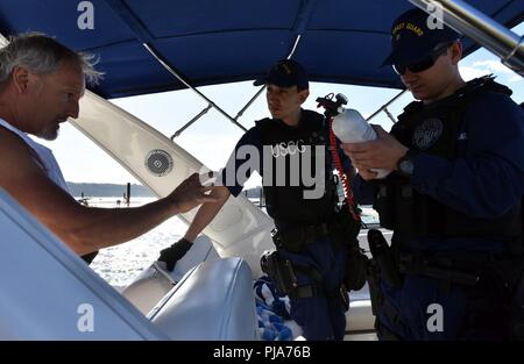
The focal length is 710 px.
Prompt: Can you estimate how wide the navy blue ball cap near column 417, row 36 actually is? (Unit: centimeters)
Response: 15.2 centimeters.

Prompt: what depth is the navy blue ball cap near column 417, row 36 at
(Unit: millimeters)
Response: 2247 millimeters.

